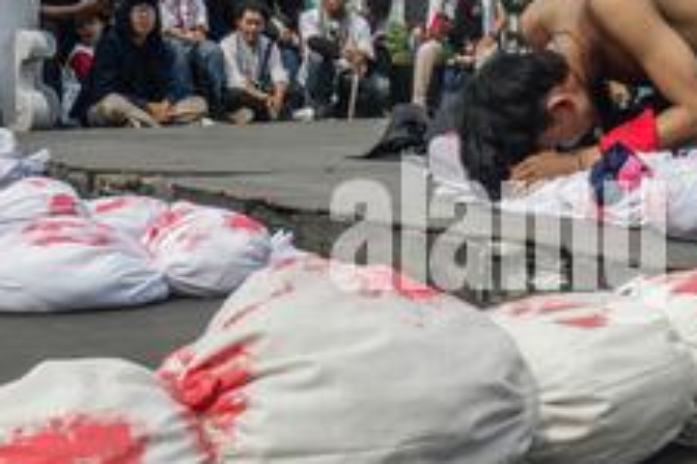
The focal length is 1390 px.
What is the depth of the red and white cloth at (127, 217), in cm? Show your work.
Edge pixels: (90, 199), (148, 229)
Real size ≈ 19.6 cm
Size in the image = √((148 − 90)² + (229 − 199)²) = 65 px
Depth = focal length × real size / size in the image = 1390 × 19.6 / 65 = 419.1 cm
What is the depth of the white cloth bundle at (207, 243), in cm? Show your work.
Edge pixels: (142, 243), (273, 243)
Real size ≈ 36.2 cm
Size in the image = 273 − 142 = 131 px
Depth = focal length × real size / size in the image = 1390 × 36.2 / 131 = 384.1 cm
